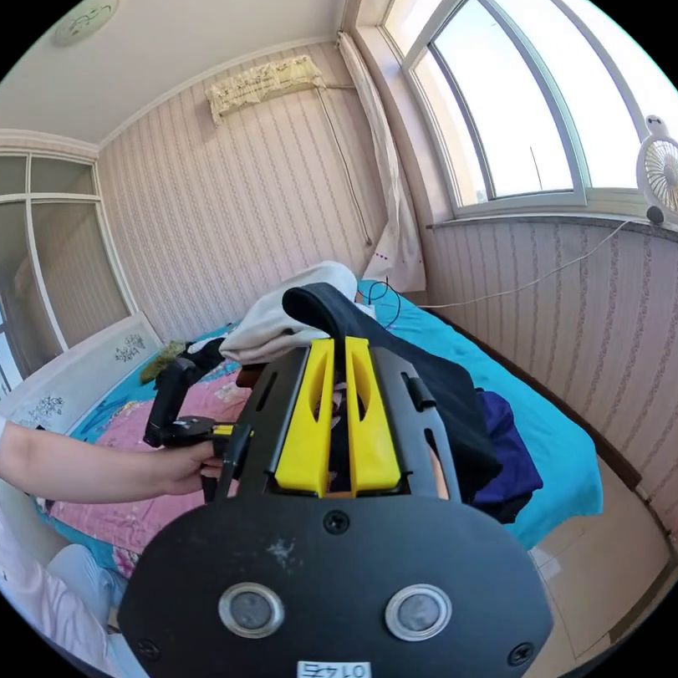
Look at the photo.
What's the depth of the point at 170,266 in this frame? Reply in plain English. The point at 170,266 sits 1.83 meters from the camera.
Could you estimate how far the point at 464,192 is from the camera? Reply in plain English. Relative to the camera, the point at 464,192 sits at a depth of 1.41 meters.
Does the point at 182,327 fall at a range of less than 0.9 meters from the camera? Nope
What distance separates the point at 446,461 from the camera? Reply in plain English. The camera depth at the point at 446,461 is 0.06 meters.
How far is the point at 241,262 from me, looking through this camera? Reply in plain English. From the lens, the point at 241,262 is about 1.93 meters away.
